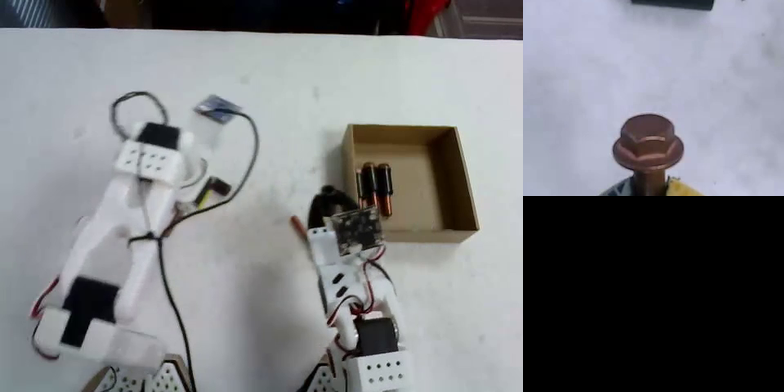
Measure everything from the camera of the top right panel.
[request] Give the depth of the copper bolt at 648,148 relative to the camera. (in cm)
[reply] Around 10.8 centimetres.
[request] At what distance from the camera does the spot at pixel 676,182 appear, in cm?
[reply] Around 12.6 centimetres.
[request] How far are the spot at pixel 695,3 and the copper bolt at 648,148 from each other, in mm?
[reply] Around 76 millimetres.
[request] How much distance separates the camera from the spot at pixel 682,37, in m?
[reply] Around 0.170 metres.
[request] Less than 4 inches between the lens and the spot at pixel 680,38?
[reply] No.
